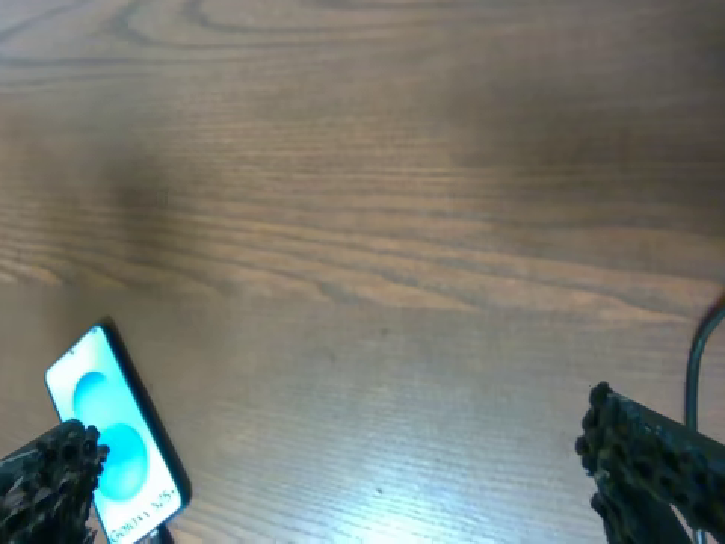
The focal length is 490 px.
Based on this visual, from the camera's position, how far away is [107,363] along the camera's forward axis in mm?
360

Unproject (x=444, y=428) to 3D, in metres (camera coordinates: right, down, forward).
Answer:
(0.047, 0.091, 0.290)

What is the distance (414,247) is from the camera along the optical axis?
12.44 inches

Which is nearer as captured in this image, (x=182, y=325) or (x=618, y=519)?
(x=618, y=519)

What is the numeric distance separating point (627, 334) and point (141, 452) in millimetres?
321

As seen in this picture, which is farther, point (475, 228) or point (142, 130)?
point (142, 130)

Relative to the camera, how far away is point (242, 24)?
0.393 metres

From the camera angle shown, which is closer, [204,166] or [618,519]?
[618,519]

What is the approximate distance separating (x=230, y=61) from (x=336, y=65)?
0.314 feet

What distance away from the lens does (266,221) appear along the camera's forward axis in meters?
0.352

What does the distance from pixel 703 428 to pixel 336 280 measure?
8.33 inches

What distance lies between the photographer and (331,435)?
30.9 cm

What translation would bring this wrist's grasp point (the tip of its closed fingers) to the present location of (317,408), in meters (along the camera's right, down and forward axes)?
(-0.021, 0.054, 0.220)

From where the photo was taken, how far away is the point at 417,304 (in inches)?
12.15

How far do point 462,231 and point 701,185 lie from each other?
0.412 feet

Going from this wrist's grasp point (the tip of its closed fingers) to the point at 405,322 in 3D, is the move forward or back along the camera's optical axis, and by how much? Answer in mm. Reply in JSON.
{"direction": "forward", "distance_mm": 214}

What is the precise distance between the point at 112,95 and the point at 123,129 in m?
0.040

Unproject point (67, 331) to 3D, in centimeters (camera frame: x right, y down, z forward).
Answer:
(-24.8, 5.0, 39.0)

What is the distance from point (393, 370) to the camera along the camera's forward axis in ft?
1.002

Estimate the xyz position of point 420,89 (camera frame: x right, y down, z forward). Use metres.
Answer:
(0.039, -0.123, 0.334)

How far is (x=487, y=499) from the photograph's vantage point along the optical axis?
277 mm

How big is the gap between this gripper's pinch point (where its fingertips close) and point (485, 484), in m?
0.216

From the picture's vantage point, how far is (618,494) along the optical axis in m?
0.088

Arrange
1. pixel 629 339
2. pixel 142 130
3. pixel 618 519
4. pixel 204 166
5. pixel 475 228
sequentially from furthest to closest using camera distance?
pixel 142 130 > pixel 204 166 > pixel 475 228 > pixel 629 339 > pixel 618 519

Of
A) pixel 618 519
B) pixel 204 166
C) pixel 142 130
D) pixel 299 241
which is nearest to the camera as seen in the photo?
pixel 618 519

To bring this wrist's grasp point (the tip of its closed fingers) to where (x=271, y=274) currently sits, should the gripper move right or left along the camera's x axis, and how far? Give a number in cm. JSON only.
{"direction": "left", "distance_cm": 5.6}

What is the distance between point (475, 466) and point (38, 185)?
17.36 inches
